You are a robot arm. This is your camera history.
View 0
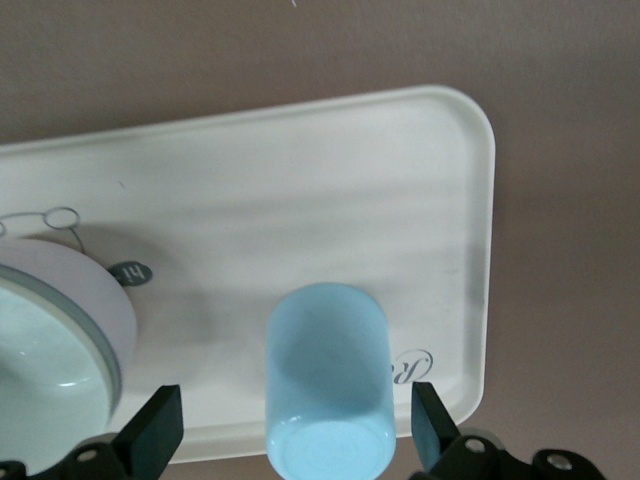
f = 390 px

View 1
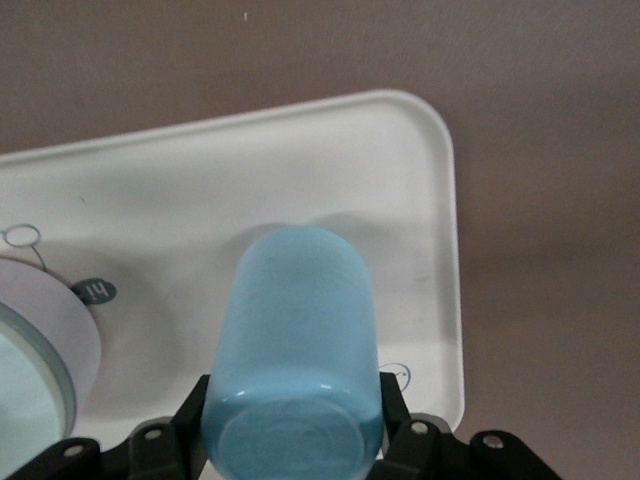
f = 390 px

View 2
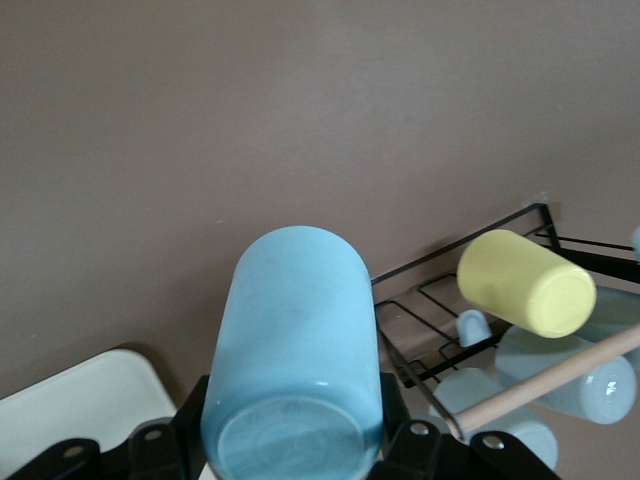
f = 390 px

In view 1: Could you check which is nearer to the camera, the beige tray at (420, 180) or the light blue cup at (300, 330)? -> light blue cup
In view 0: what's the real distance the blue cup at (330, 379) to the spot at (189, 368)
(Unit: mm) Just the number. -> 122
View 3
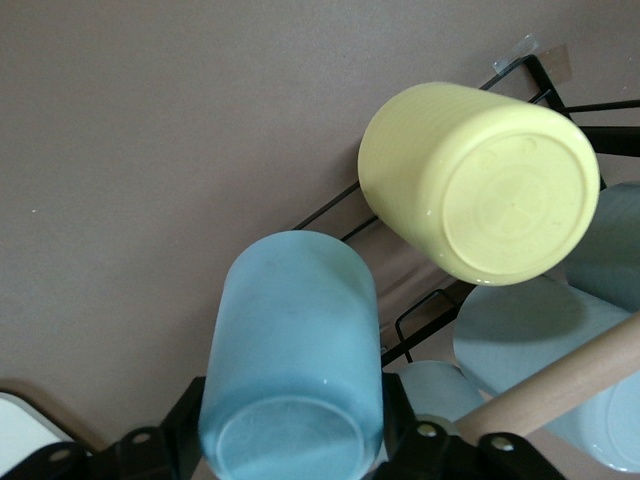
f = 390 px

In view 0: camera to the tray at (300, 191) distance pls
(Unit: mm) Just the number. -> 201
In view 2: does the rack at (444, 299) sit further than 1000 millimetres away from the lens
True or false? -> False
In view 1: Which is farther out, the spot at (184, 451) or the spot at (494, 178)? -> spot at (494, 178)
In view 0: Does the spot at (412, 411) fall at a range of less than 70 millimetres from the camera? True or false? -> False
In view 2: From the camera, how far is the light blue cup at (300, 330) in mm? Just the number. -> 128
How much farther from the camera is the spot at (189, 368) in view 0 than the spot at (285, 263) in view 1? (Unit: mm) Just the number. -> 87
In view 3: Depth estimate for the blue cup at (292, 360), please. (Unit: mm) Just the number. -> 117
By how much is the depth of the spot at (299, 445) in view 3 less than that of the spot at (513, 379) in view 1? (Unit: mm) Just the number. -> 131
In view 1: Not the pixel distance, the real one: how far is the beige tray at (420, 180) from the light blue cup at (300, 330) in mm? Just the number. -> 108
